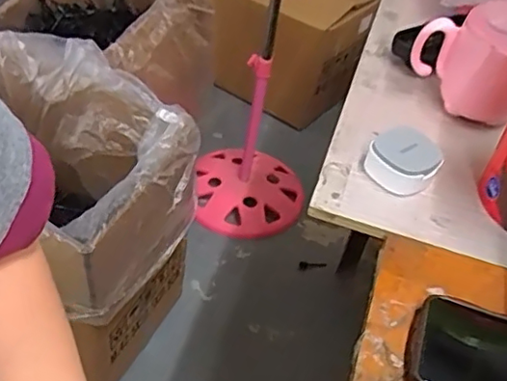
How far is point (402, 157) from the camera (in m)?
0.49
